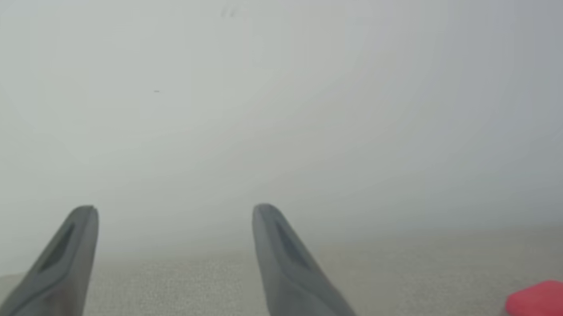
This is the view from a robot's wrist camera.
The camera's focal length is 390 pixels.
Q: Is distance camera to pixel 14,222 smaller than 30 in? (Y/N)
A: Y
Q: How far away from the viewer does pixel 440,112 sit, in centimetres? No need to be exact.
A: Approximately 65 cm
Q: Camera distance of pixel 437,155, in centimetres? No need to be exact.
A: Approximately 68 cm
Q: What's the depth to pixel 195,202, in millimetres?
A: Approximately 629 mm
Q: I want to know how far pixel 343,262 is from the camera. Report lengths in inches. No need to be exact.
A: Approximately 18 in
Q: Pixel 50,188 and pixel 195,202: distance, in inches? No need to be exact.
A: Approximately 9 in
